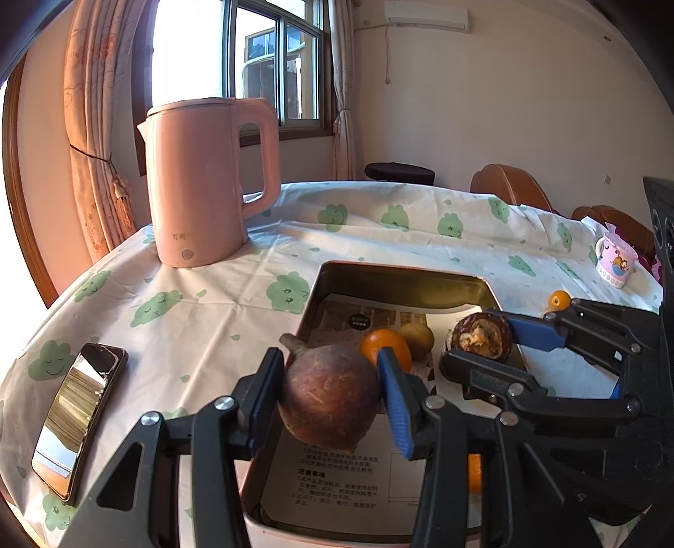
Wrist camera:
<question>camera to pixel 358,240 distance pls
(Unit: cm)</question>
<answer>about 33.9 cm</answer>
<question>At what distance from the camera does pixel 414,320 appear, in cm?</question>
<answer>about 22.3 cm</answer>
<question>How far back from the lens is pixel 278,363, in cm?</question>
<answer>about 10.3 cm</answer>
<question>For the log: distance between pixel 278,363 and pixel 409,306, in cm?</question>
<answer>about 16.5 cm</answer>
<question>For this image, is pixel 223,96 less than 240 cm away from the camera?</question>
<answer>yes</answer>
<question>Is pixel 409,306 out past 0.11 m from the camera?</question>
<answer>yes</answer>
